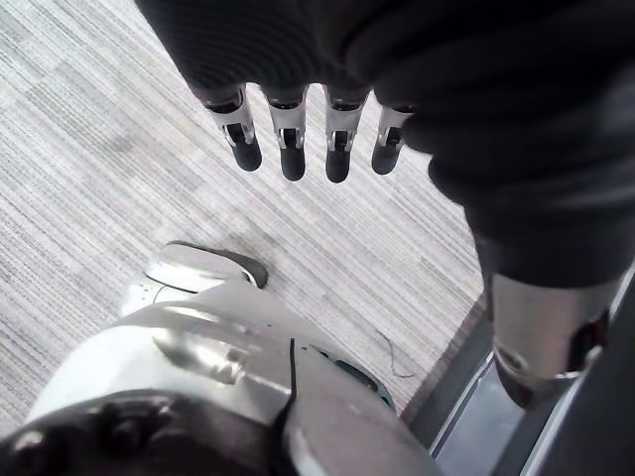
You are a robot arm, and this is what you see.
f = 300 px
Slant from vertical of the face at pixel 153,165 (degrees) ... 90
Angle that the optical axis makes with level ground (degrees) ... 77
